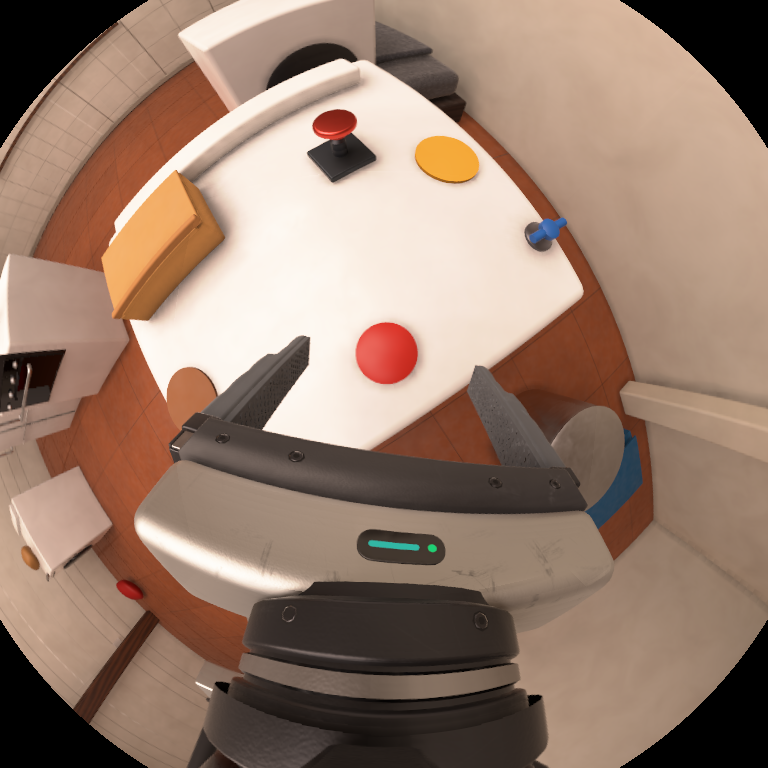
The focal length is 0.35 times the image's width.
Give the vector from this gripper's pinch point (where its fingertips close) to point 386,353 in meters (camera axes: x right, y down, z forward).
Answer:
(-0.003, -0.018, 0.088)

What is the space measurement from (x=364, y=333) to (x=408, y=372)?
0.07 metres

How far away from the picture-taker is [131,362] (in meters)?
1.13

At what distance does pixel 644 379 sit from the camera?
1104 millimetres

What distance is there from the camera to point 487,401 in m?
0.17

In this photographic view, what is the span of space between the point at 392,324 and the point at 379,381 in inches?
2.58

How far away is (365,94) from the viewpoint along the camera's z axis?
25.6 cm

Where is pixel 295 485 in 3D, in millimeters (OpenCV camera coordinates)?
(-22, 25, 62)

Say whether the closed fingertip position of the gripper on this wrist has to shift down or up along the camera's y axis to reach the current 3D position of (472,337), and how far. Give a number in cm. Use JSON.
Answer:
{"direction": "up", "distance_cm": 4.0}

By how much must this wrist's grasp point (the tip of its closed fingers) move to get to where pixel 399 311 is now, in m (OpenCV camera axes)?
(0.012, -0.068, 0.096)

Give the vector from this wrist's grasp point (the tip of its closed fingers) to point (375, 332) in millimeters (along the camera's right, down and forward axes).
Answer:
(-15, -42, 88)

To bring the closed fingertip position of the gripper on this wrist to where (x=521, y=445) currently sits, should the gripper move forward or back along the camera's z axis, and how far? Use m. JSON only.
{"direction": "back", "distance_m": 0.089}

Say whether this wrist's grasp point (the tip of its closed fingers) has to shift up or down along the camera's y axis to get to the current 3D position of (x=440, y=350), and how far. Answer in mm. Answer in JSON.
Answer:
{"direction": "up", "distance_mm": 24}

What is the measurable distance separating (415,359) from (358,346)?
0.07 m

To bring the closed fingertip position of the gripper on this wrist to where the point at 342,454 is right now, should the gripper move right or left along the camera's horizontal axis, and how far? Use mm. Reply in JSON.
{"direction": "left", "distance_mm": 18}

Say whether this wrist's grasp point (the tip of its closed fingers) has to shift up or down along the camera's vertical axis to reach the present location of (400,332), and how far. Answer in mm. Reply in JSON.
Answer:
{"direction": "up", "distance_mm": 42}

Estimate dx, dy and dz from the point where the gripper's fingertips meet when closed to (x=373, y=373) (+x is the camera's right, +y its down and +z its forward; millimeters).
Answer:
(-18, 3, 94)

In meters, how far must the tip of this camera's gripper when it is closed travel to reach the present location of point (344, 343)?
0.12

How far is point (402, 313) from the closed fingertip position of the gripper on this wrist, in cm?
11.8

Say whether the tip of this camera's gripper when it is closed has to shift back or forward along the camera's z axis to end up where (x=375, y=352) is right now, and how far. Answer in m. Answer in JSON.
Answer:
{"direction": "forward", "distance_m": 0.088}
